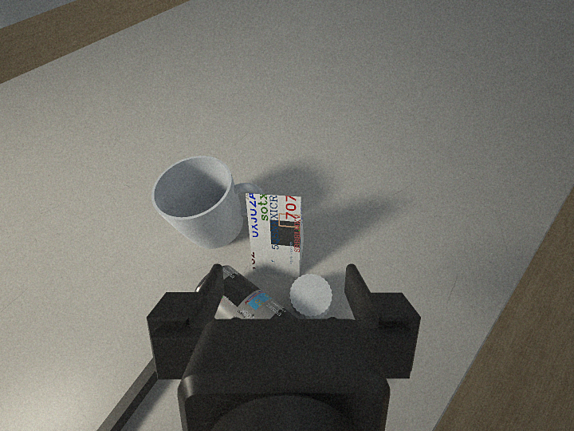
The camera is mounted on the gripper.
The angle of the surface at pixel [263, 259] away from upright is 28 deg.
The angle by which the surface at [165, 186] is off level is 88 deg.
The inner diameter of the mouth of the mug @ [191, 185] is 78 mm.
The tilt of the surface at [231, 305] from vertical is 86 deg.
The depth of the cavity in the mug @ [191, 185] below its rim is 76 mm.
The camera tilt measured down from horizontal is 57 deg.
